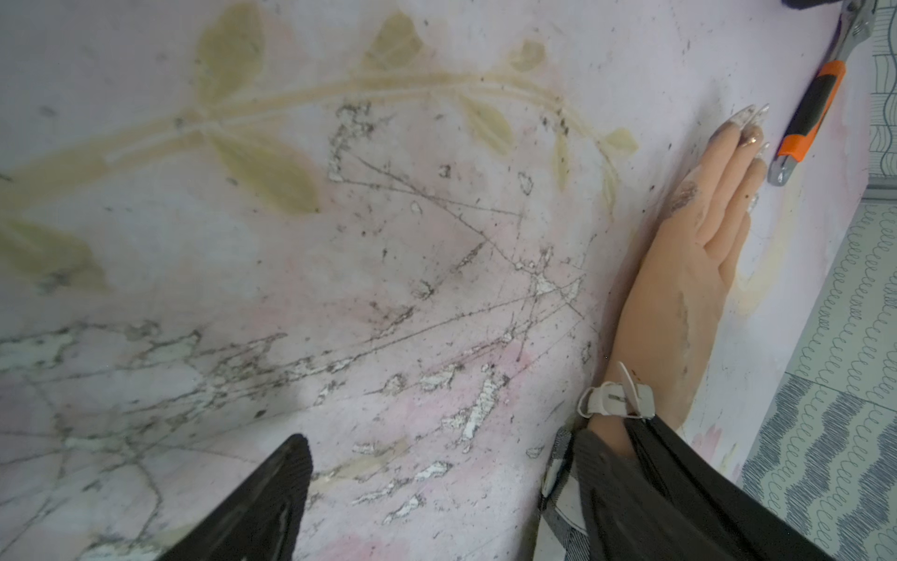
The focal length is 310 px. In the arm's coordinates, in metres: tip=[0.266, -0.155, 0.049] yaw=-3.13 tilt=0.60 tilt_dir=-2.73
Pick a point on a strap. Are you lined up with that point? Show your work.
Strap: at (617, 400)
Going straight down, the gripper lands at: (393, 389)
Error right in the image ~ 0.115 m
Error up in the image ~ -0.030 m
Image right, in the arm's axes = (cos(yaw), sin(yaw)) = (cos(-3.13), sin(-3.13)) = (-1.000, -0.012)
Image up, in the arm's axes = (-sin(yaw), cos(yaw)) = (0.012, -1.000)
Move = error right * image right + error up * image up = 0.115 * (-1.000, -0.012) + (-0.030) * (0.012, -1.000) = (-0.115, 0.029) m
New position = tip + move = (0.266, -0.155) + (-0.115, 0.029) = (0.151, -0.126) m
Length of the move = sqrt((-0.115)**2 + 0.029**2) = 0.119 m
Lined up (within 0.02 m)? 0.119 >= 0.02, so no
